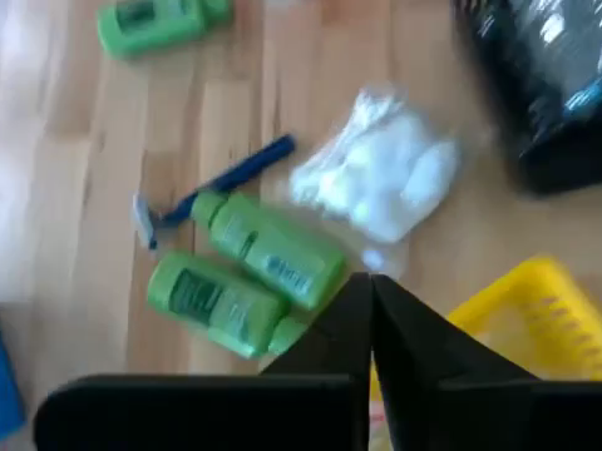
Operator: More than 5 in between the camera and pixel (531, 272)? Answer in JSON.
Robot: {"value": true}
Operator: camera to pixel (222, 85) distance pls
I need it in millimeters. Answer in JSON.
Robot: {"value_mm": 299}
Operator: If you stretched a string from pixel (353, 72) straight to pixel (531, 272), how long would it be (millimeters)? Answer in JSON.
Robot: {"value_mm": 179}
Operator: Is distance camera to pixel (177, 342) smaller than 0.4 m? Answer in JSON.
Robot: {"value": true}
